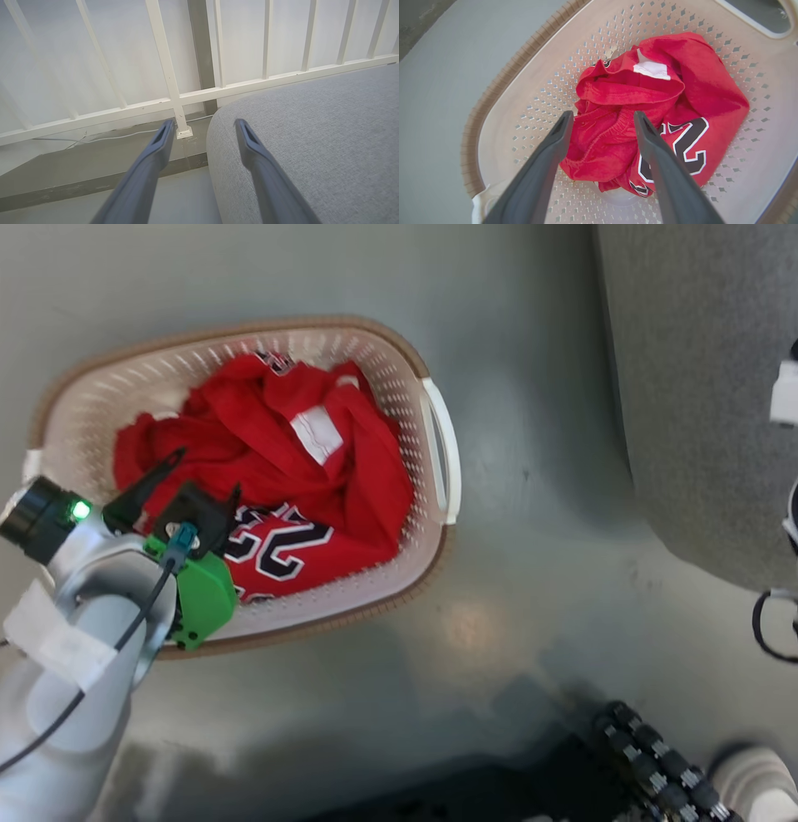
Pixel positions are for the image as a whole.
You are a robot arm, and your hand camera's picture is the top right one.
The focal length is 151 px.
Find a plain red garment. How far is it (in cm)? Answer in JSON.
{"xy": [611, 136], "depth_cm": 20.2}
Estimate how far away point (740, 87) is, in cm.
18.3
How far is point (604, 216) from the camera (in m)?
0.19
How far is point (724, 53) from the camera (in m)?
0.18
